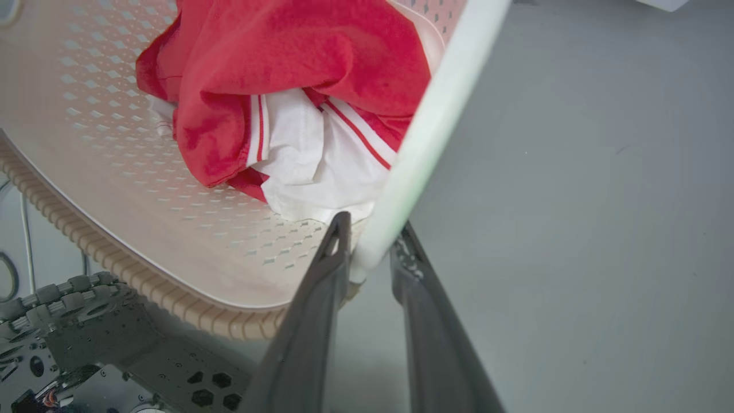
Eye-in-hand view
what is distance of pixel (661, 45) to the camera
Somewhere near 0.366 m.
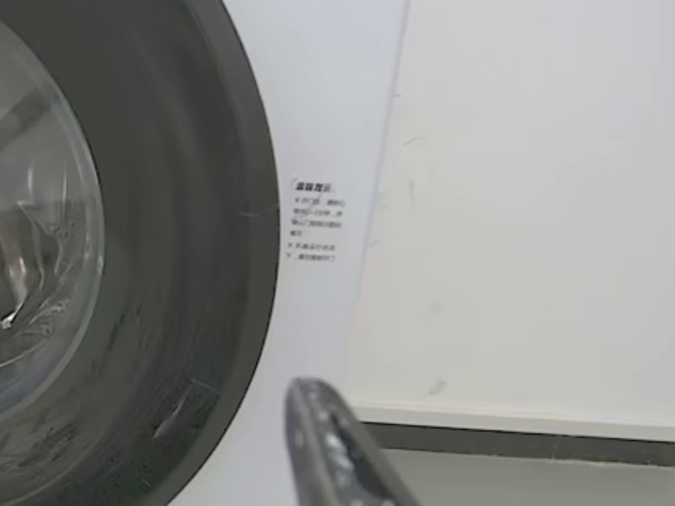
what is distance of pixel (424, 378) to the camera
Somewhere near 1.186 m.
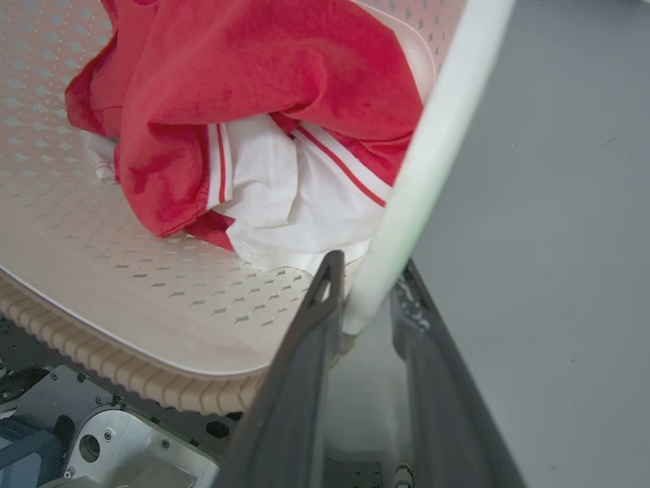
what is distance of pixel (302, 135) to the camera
Somewhere near 0.231 m.
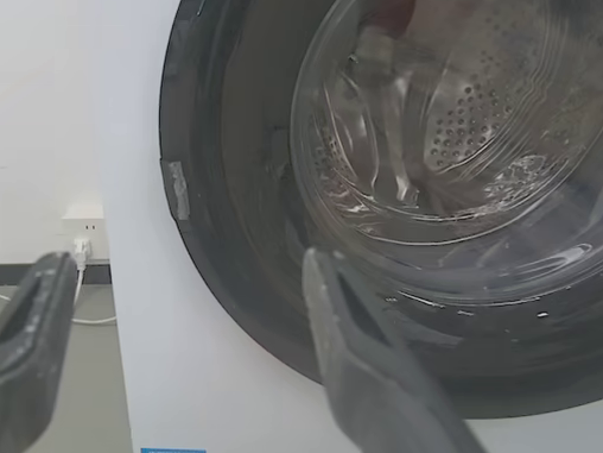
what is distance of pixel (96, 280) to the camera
Somewhere near 1.173 m.
